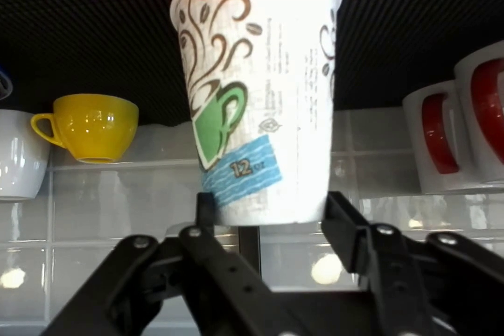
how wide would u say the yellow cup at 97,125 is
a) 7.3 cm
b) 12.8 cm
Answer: a
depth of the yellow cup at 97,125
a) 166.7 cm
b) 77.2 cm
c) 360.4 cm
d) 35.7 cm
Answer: d
